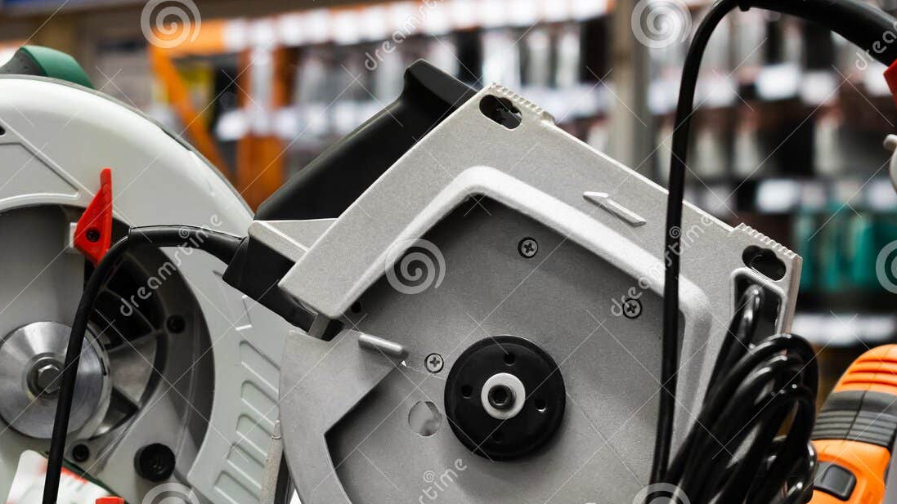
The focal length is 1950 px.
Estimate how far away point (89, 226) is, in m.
1.192
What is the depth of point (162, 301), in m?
1.248
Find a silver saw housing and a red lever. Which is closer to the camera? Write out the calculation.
Silver saw housing: pixel (477, 381), depth: about 100.7 cm
Red lever: pixel (96, 222), depth: about 119.5 cm
Comparison: 100.7 < 119.5
Closer to the camera: silver saw housing
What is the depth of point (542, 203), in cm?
100.4
